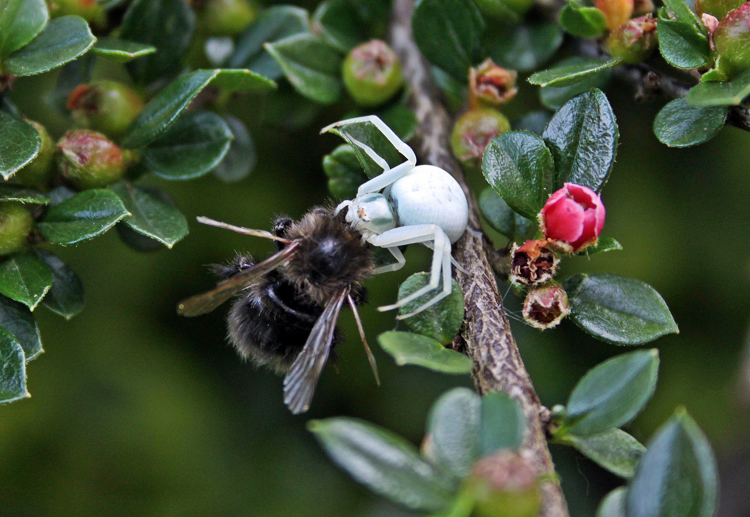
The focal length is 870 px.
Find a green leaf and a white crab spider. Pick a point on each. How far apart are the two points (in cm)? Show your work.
Green leaf: pixel (181, 100), depth ≈ 6.3 cm
White crab spider: pixel (408, 212), depth ≈ 6.5 cm
Offset across the image ≈ 1.8 cm
Depth offset = 6.5 − 6.3 = 0.2 cm
Straight-line distance = √(offset across the image² + depth offset²) = √(1.8² + 0.2²) = 1.8 cm
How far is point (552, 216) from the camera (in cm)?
5.7
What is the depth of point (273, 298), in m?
0.064
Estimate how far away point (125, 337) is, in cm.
8.6
